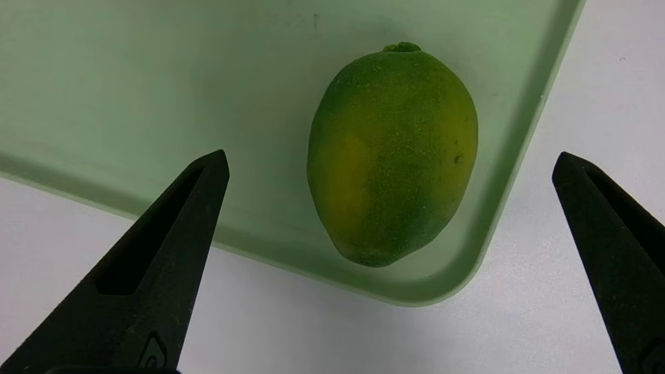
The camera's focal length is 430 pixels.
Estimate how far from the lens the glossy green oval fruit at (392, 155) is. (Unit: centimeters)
Its depth is about 13.9 centimeters.

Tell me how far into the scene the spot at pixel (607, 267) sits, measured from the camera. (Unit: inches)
Looks like 3.5 inches.

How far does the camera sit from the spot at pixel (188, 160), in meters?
Estimated at 0.209 meters.

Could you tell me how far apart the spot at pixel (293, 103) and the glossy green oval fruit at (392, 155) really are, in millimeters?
~78 millimeters

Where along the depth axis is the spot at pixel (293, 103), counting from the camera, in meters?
Roughly 0.201 meters.

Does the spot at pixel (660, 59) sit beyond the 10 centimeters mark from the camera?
yes

